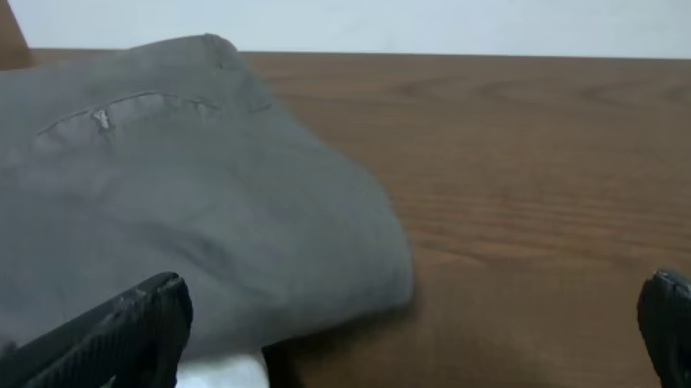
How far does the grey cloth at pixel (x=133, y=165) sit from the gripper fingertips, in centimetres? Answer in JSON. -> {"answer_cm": 16.9}
